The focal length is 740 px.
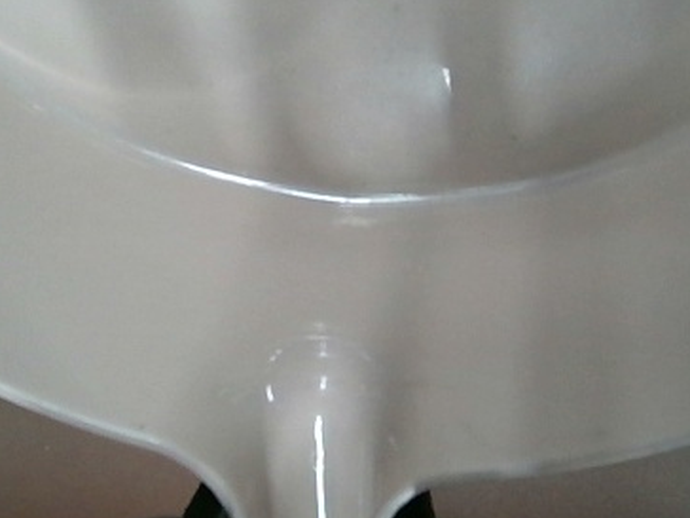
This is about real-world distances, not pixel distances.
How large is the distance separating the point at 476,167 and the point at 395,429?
6.9 centimetres

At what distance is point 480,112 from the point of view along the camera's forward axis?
0.17 m

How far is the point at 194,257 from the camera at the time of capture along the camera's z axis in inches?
6.91

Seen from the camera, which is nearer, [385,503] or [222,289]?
[385,503]

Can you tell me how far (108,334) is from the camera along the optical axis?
0.504 feet

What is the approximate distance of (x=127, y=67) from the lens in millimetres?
177

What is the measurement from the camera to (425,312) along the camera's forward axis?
165 mm

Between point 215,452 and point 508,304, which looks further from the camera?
point 508,304

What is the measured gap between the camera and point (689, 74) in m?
0.16

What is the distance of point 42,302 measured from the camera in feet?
0.50

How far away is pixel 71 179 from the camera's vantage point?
6.91 inches

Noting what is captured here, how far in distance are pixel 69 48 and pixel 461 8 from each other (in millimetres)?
93

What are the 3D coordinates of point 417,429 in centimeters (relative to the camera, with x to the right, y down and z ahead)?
(1.4, 3.3, 14.4)

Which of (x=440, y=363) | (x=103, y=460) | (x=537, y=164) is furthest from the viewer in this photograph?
(x=103, y=460)

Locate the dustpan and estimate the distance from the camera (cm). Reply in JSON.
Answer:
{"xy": [359, 63], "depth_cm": 17.1}

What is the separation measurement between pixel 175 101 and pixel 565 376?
0.11m

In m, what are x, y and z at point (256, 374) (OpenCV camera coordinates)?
(-0.018, 0.024, 0.155)

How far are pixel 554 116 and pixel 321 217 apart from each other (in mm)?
62
